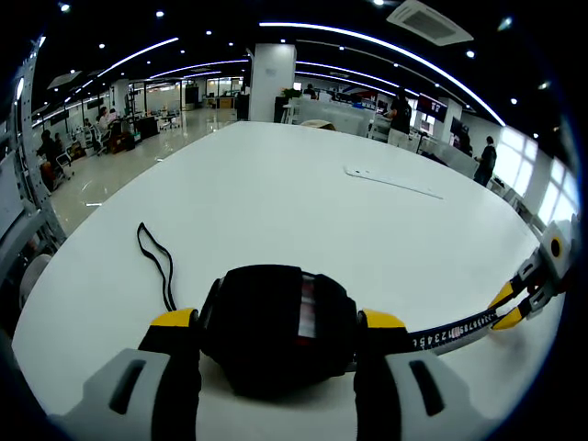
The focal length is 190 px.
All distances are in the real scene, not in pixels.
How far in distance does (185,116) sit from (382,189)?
6151 millimetres

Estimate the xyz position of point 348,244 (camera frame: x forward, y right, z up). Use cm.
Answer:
(22.4, 7.7, -2.4)

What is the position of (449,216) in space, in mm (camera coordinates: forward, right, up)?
(326, 378, 19)

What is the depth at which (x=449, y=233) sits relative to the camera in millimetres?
269

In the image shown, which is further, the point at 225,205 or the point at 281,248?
the point at 225,205

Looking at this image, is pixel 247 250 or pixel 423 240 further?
pixel 423 240

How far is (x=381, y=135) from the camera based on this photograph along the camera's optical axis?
271.6cm

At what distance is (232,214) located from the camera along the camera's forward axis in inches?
9.80

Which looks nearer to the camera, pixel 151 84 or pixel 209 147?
pixel 209 147

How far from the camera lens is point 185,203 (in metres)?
0.258

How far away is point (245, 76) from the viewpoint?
4.398 meters

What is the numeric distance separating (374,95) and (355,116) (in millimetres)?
5283

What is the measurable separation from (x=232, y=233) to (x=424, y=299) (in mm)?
233

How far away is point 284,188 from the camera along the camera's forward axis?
0.318 metres

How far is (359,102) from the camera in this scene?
15.345 feet

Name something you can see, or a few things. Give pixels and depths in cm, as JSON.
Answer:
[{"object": "rounded black tape measure", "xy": [277, 317], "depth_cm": 7.0}]

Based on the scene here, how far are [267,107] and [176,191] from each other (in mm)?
5241

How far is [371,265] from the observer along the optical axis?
0.200 metres
